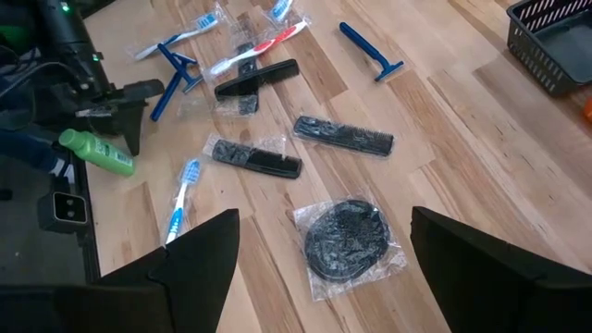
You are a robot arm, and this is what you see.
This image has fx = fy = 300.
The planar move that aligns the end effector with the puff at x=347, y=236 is 39 mm right and 130 mm down.
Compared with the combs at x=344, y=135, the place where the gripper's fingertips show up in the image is lower.
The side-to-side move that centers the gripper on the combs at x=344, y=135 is 43 mm right.
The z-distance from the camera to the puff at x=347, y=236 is 325 mm.
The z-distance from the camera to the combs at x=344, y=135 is 372 mm.
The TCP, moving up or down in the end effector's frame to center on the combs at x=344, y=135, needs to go 39 mm down.
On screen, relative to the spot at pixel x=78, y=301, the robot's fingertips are higher.
